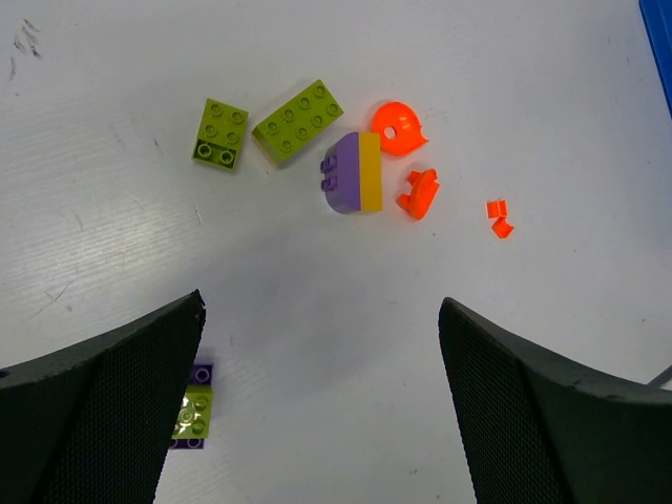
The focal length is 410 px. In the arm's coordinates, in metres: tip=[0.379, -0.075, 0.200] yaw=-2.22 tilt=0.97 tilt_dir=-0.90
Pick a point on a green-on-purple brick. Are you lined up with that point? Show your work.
Green-on-purple brick: pixel (192, 414)
Where the gripper would land if it went straight down: (249, 285)
Offset right in the picture ≈ -0.042 m
Offset up in the picture ≈ -0.087 m
Picture right, in the arm's axes = (cos(yaw), sin(yaw)) = (cos(-2.22), sin(-2.22)) = (-0.605, -0.797)
Picture up, in the arm's axes = (-sin(yaw), cos(yaw)) = (0.797, -0.605)
Move = offset right × picture right + offset up × picture up = -0.042 × (-0.605, -0.797) + (-0.087) × (0.797, -0.605) = (-0.044, 0.086) m
New position = tip + move = (0.379, -0.075) + (-0.044, 0.086) = (0.335, 0.011) m
Distance to move = √((-0.044)² + 0.086²) = 0.097 m
Lined up (within 0.02 m)? 0.097 ≥ 0.02, so no
